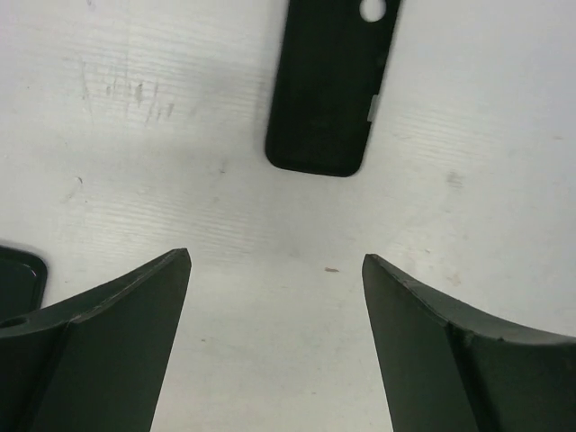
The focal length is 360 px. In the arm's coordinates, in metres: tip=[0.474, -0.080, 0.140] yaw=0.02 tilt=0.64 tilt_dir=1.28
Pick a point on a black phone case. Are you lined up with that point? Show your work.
Black phone case: pixel (328, 90)
Where the gripper would land if lowered vertically: (244, 196)
Gap right in the picture ≈ 0.062 m
Gap up in the picture ≈ 0.077 m
Picture right, in the arm's axes = (cos(yaw), sin(yaw)) = (cos(0.02), sin(0.02)) = (1.000, 0.020)
Picture up, in the arm's axes = (-sin(yaw), cos(yaw)) = (-0.020, 1.000)
Move = gap right × picture right + gap up × picture up = 0.062 × (1.000, 0.020) + 0.077 × (-0.020, 1.000) = (0.060, 0.078) m
Target = tip + move = (0.474, -0.080) + (0.060, 0.078) = (0.534, -0.002) m
Distance to move = √(0.060² + 0.078²) = 0.098 m
Lined up (within 0.02 m)? 0.098 ≥ 0.02, so no
